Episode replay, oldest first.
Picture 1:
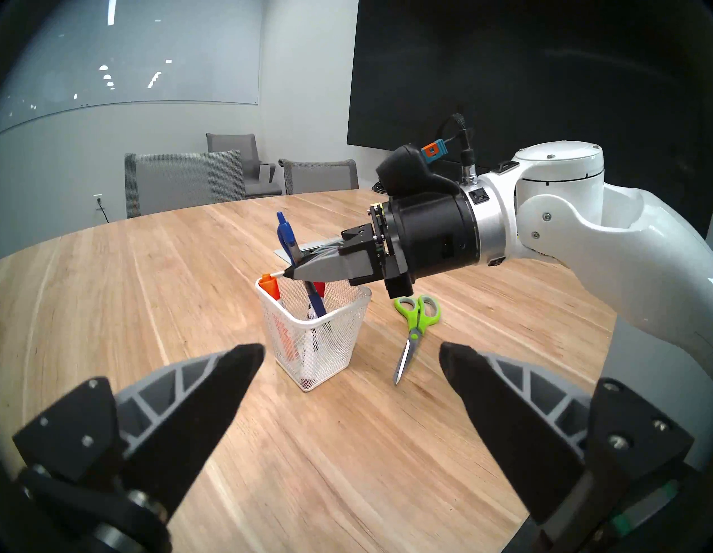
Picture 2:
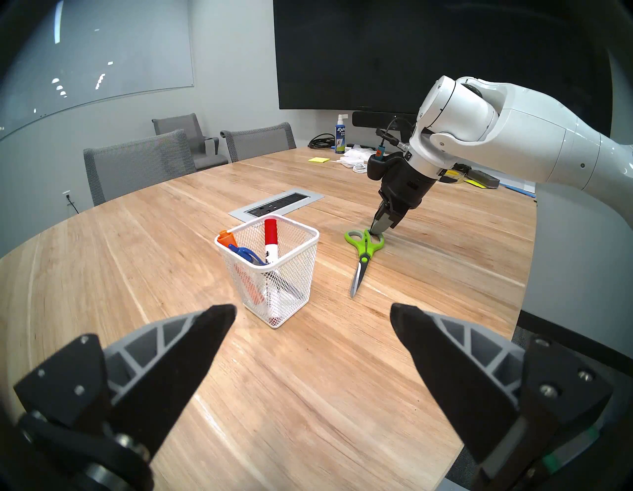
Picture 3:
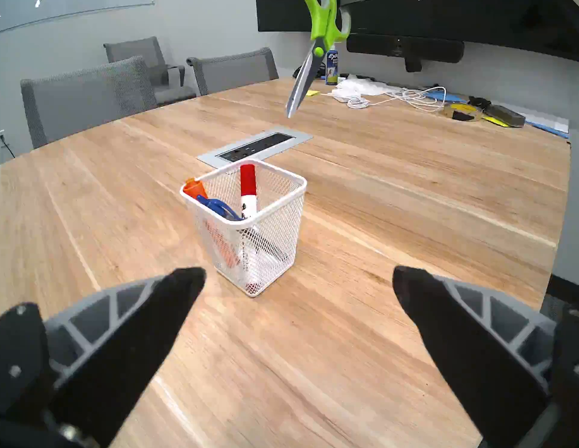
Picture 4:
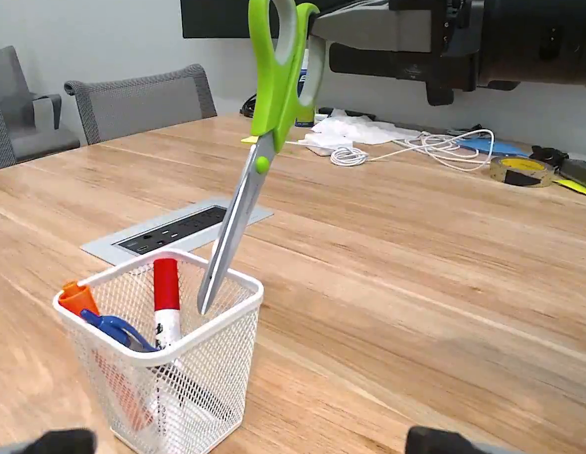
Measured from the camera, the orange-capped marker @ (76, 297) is 10.3 in away.
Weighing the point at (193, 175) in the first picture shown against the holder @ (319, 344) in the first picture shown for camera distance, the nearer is the holder @ (319, 344) in the first picture shown.
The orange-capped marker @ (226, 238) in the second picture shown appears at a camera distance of 10.7 in.
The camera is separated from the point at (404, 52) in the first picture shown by 44.0 in.
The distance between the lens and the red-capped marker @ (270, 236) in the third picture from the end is 12.4 in.
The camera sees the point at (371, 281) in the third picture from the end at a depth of 14.8 in.
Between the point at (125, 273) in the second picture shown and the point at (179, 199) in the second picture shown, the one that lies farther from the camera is the point at (179, 199) in the second picture shown.
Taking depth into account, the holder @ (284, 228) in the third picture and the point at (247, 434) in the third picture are 6.8 in apart.
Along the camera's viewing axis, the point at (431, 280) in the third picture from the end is 14.7 in out.
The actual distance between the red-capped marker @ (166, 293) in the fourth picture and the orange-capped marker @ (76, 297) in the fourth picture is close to 2.5 in.
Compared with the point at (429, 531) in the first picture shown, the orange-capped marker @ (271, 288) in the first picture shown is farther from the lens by 3.8 in.
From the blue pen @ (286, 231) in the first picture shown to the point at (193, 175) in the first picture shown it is 39.8 in.
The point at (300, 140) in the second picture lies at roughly 64.7 in from the camera.
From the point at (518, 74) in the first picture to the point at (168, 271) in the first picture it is 48.5 in.
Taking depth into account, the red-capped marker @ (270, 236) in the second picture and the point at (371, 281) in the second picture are 6.8 in apart.
